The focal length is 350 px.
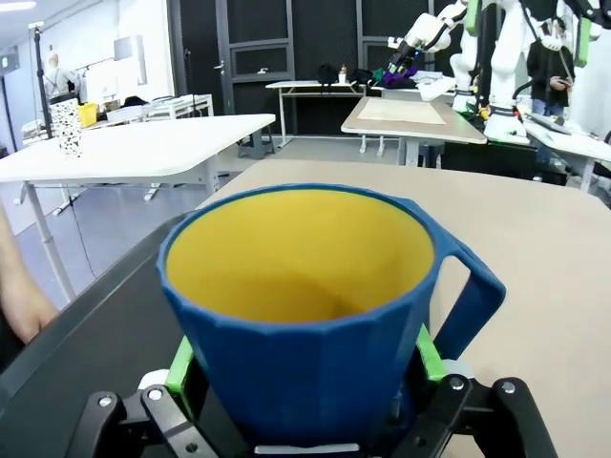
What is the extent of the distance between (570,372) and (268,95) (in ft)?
15.733

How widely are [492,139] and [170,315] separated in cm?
145.6

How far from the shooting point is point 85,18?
13.776 ft

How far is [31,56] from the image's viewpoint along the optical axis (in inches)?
121.58

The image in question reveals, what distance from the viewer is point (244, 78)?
4416 millimetres

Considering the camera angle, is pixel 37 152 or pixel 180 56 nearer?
pixel 37 152

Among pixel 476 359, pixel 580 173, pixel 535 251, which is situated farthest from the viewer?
pixel 580 173

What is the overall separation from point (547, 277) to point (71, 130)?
1.028 m

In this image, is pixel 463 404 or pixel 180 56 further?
pixel 180 56

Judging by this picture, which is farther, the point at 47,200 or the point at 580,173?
the point at 47,200

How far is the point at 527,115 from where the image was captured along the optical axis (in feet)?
5.893

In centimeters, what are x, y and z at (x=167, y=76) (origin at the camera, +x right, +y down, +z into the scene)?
(-219.5, -252.9, 482.6)

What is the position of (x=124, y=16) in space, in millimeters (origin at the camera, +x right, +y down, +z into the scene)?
(-3010, -3646, 4380)

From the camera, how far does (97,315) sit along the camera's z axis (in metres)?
0.239

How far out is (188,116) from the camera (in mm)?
3472

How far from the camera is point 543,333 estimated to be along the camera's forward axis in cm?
20.6

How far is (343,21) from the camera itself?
12.519ft

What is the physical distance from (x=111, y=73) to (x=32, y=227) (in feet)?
6.165

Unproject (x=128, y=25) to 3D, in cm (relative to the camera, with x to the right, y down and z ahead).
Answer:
(-293.2, -348.6, 445.5)

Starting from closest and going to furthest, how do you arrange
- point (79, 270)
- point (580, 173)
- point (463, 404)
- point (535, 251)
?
point (463, 404) < point (535, 251) < point (580, 173) < point (79, 270)

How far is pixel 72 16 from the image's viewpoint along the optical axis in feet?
13.393

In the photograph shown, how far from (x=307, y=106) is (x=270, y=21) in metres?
1.340

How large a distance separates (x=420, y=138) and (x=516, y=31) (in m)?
0.666
